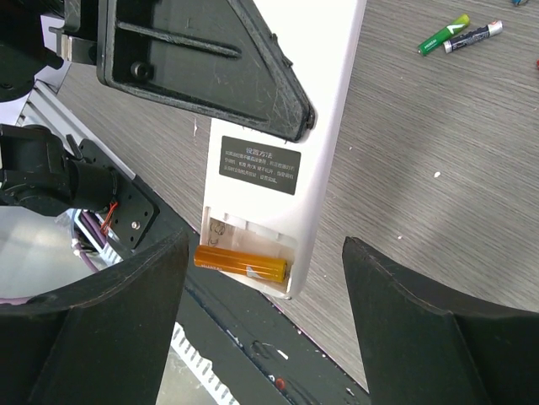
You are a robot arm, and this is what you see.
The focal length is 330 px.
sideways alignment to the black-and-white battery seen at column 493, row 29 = right by 18.1 centimetres
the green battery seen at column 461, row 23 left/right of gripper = right
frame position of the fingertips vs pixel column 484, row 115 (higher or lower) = lower
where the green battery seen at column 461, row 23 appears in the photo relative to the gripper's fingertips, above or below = above
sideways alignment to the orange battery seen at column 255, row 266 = left by 0.4 centimetres
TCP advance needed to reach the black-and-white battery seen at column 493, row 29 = 19.4 centimetres
